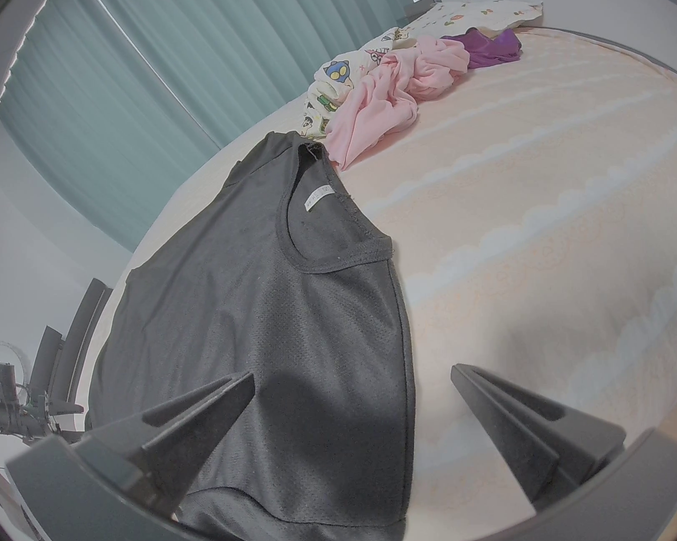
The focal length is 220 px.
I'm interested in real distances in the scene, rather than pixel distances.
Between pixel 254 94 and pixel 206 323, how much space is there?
63.94 inches

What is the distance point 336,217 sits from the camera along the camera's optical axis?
0.17 meters

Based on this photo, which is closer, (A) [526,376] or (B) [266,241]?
(A) [526,376]

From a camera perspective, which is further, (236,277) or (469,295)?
(236,277)

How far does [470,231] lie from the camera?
0.11 m

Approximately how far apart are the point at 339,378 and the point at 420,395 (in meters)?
0.04

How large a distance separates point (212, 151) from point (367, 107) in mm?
1703

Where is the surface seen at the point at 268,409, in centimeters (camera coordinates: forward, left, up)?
(9.7, 3.6, -7.1)

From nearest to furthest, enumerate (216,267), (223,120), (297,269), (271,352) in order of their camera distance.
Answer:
(271,352) < (297,269) < (216,267) < (223,120)

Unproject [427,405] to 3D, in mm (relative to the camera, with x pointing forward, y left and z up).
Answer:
(73, -35, -54)

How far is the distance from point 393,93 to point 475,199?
189 millimetres

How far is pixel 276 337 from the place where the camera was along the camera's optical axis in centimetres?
12.4

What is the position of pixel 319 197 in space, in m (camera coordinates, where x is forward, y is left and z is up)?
(0.187, 0.017, 0.065)

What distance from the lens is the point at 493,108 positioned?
15.9 cm

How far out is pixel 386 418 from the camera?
75mm

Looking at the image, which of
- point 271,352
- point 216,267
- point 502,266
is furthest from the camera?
point 216,267

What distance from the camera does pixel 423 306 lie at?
3.83 inches

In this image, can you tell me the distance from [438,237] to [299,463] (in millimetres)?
133

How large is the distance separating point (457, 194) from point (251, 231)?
0.20m

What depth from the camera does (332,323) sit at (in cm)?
11.3

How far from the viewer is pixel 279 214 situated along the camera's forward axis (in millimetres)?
208

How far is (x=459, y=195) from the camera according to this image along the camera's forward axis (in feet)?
0.40
